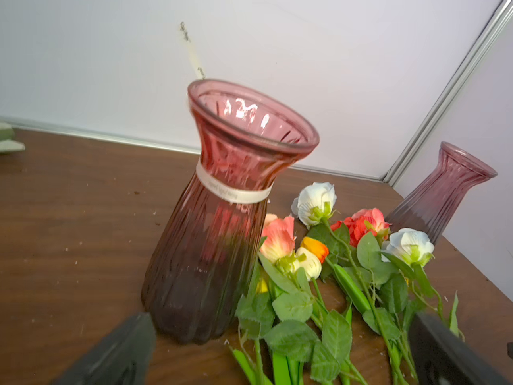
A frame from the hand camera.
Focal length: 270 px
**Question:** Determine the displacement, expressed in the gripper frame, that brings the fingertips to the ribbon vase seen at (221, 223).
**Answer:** left 4.2 cm / down 4.0 cm / forward 10.0 cm

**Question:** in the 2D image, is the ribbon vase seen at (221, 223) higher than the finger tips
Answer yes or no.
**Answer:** yes

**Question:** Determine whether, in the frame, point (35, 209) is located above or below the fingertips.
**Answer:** above

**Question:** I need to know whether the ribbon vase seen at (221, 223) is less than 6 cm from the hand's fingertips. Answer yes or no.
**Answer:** no

